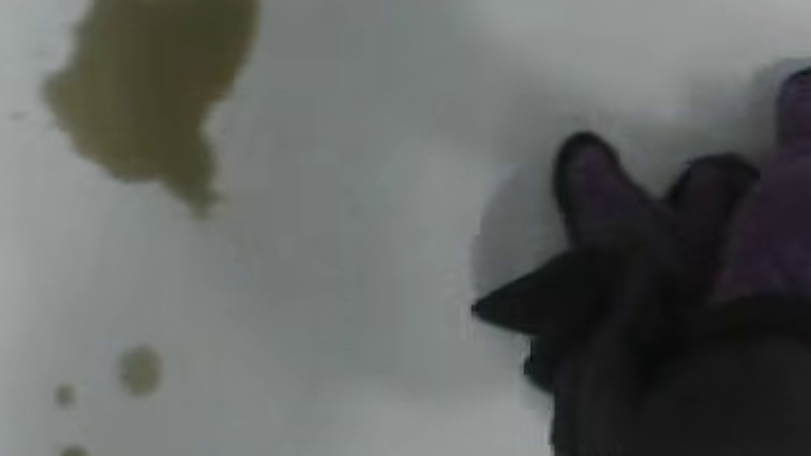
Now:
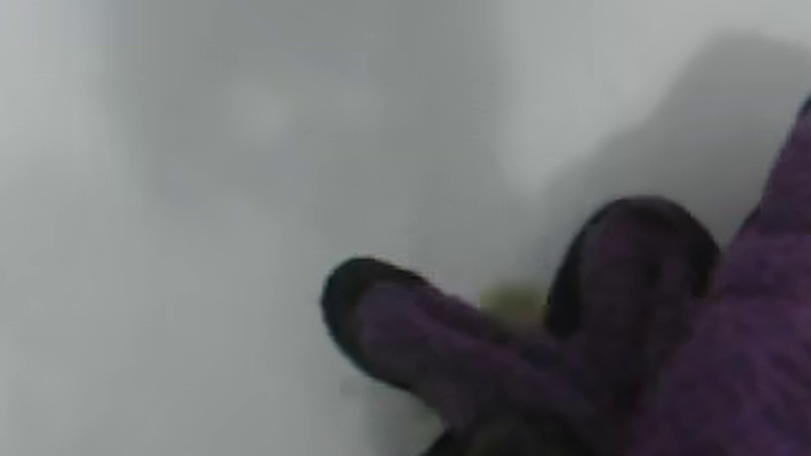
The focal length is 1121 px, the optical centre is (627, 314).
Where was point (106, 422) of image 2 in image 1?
out of view
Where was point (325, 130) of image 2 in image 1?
out of view
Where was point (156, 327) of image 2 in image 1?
out of view
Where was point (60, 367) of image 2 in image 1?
out of view
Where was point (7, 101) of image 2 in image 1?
out of view
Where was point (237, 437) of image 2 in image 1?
out of view
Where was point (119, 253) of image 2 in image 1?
out of view
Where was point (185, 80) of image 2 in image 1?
out of view
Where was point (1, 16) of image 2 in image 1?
out of view
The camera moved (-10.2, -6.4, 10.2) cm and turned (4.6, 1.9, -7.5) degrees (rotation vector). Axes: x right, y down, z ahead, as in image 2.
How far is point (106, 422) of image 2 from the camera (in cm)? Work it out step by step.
Same point in image 1: out of view, so can't triangulate
Depth ~ 15.0 cm
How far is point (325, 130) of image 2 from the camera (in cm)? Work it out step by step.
Same point in image 1: out of view, so can't triangulate
Depth ~ 14.4 cm
